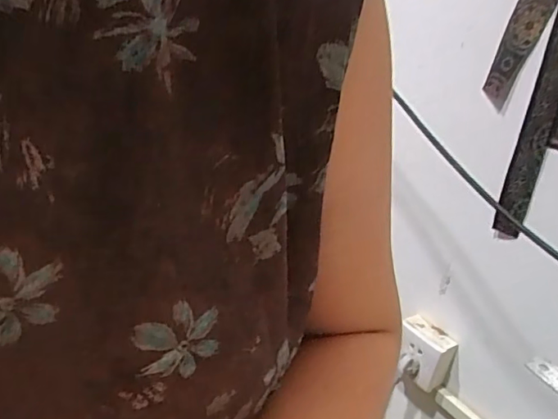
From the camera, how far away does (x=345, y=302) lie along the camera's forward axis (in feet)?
1.088

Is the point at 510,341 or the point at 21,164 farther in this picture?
the point at 510,341

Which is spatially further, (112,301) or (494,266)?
(494,266)

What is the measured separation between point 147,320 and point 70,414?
0.044 meters

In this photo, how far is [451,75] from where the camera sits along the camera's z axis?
0.788m

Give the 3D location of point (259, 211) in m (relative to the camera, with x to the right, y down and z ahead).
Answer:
(-0.008, 0.001, 0.209)

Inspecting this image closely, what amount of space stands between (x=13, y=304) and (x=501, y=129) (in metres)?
0.700

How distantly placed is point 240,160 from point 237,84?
2.7 cm

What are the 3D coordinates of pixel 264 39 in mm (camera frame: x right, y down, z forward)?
(-6, -60, 194)

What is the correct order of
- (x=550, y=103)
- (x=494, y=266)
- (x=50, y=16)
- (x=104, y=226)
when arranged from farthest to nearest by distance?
1. (x=494, y=266)
2. (x=550, y=103)
3. (x=104, y=226)
4. (x=50, y=16)

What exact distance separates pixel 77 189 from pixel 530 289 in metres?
0.645

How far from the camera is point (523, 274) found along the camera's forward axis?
684 millimetres

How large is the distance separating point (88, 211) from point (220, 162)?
5.2 cm

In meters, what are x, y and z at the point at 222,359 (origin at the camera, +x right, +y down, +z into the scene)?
(-0.023, 0.061, 0.206)

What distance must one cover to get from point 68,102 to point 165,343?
0.295ft

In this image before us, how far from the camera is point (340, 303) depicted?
0.330 m

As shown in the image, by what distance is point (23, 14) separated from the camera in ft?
0.475

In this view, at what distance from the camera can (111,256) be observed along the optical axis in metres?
0.175

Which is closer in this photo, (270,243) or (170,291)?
(170,291)

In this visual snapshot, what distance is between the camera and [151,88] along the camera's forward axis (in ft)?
0.563

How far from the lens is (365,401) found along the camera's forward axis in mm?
300

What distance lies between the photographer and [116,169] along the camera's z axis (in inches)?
6.67

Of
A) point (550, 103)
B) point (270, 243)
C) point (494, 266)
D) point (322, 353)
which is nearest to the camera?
point (270, 243)
